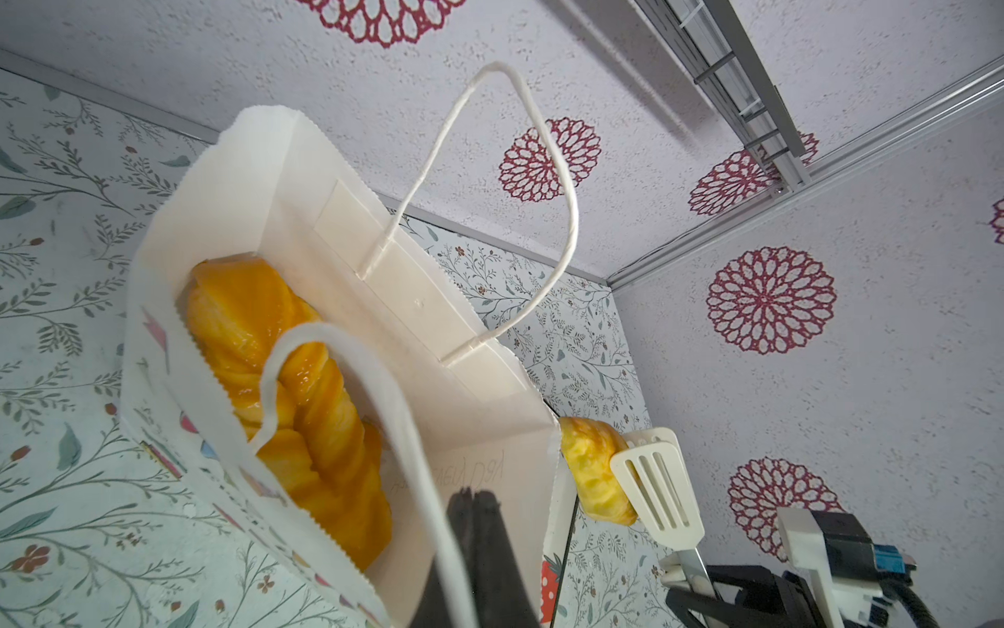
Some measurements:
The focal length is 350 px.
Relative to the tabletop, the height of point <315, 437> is 137 mm.
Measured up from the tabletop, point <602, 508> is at 199 mm.
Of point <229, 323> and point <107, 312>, point <229, 323> is higher.
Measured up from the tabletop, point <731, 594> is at 237 mm.
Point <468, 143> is 131 mm above the tabletop.
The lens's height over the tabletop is 409 mm.
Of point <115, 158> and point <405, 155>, point <405, 155> is higher.
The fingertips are 323 mm off the tabletop.
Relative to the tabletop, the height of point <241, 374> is 150 mm.
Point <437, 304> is 259 mm above the tabletop.
